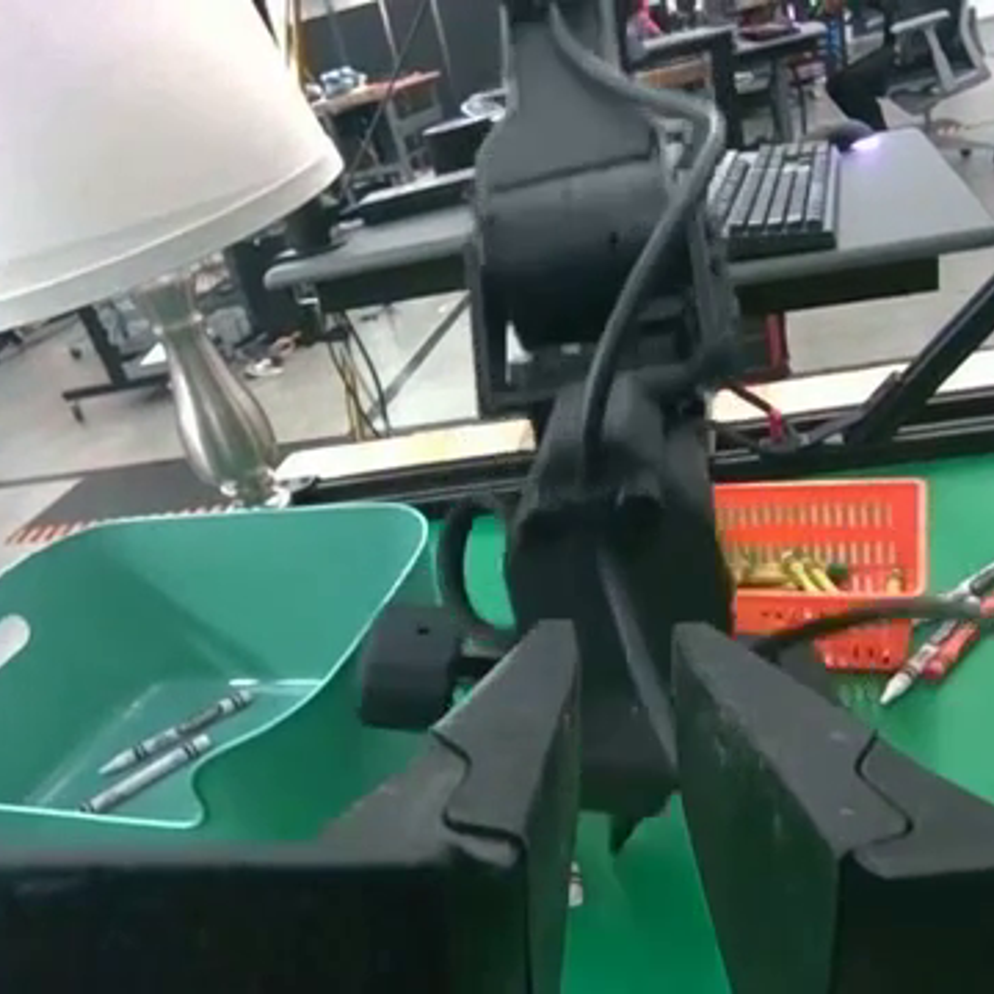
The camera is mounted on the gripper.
- Please report the distance between the fingertips and the orange basket @ (843, 523). Answer in cm. Digits only.
= 44.3
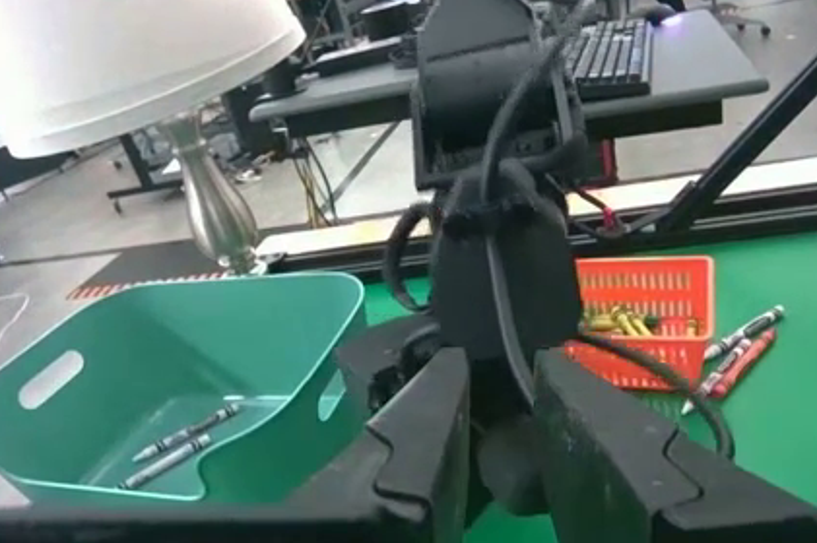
- Please report the distance between the fingertips and the orange basket @ (658, 287). Answer in cm. Digits only.
= 44.3
